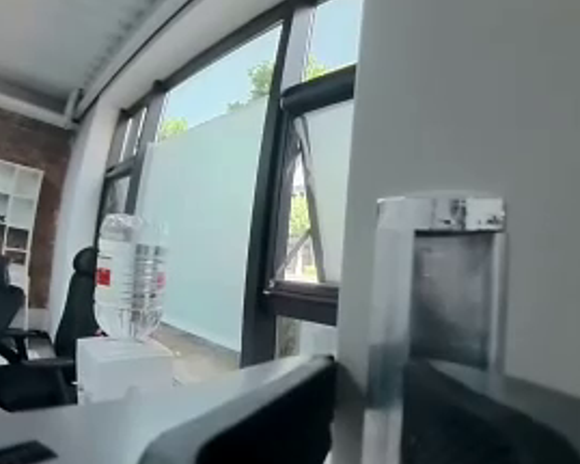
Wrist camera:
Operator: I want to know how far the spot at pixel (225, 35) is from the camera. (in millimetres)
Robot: 1929
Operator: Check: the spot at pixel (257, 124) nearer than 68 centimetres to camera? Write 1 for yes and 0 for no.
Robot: 0
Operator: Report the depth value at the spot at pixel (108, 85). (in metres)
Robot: 2.856
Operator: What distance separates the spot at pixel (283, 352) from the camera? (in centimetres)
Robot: 135.3
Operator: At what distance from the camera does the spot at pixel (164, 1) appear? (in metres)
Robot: 1.779
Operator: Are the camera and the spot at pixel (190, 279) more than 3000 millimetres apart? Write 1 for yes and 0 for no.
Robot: 0
